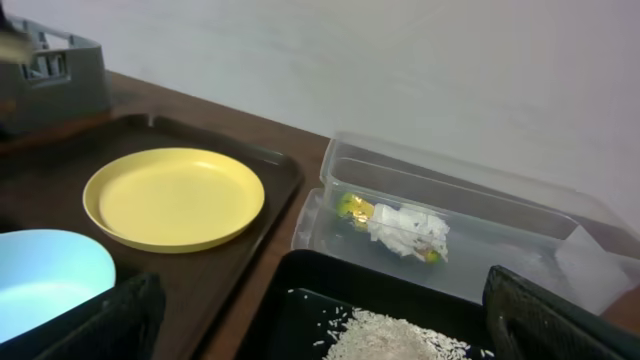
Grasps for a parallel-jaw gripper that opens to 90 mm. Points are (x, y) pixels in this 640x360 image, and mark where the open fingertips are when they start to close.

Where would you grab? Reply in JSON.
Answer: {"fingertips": [[220, 217], [243, 251]]}

